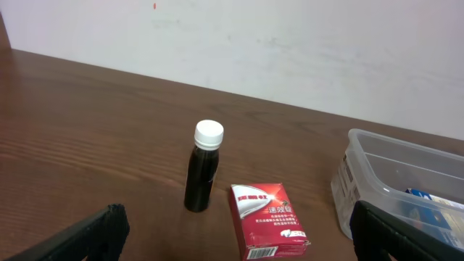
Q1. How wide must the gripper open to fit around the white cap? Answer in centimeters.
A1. 2.8

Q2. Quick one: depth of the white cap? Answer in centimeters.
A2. 23.9

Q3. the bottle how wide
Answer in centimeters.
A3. 2.9

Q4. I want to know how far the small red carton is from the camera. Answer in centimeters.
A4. 24.4

